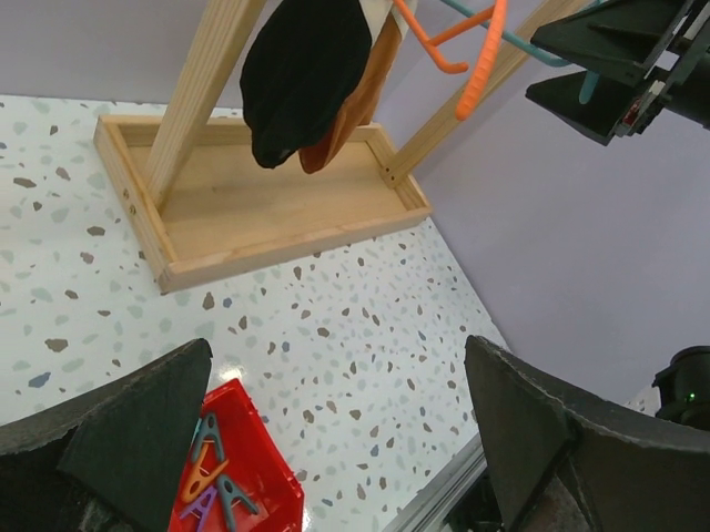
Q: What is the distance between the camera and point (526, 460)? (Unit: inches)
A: About 3.8 inches.
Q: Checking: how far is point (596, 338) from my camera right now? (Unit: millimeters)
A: About 814 millimeters.
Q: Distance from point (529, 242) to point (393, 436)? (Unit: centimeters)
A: About 47.3 centimeters.
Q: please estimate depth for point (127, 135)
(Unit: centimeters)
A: About 57.8 centimeters.
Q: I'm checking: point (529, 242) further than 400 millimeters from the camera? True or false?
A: True.
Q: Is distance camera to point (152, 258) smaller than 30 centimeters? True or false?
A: False.
